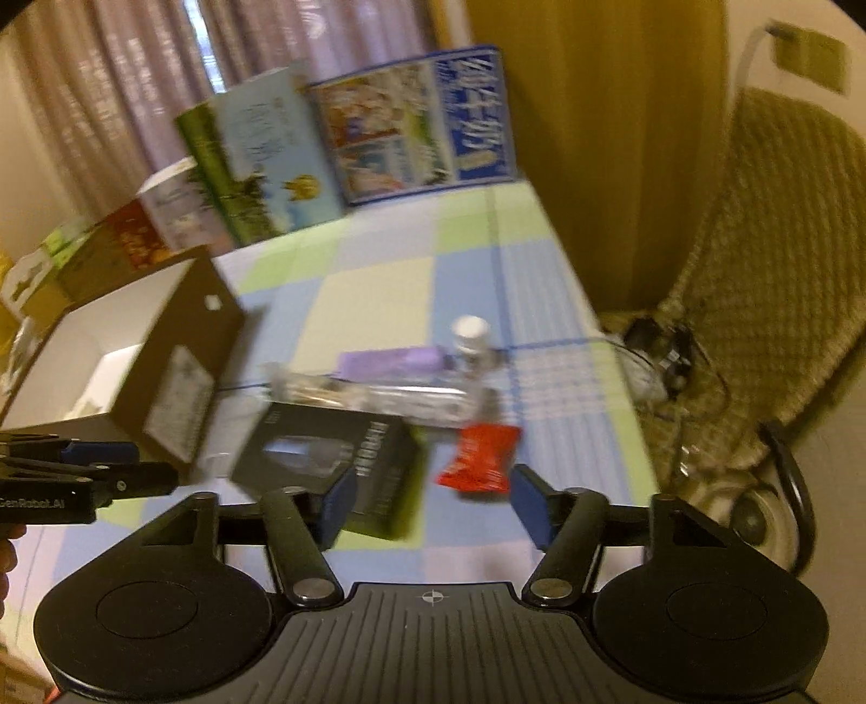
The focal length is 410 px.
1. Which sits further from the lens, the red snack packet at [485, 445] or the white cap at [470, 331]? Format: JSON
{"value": "white cap"}
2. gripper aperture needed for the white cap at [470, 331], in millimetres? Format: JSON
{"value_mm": 29}
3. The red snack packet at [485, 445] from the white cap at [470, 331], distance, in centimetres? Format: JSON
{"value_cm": 9.9}
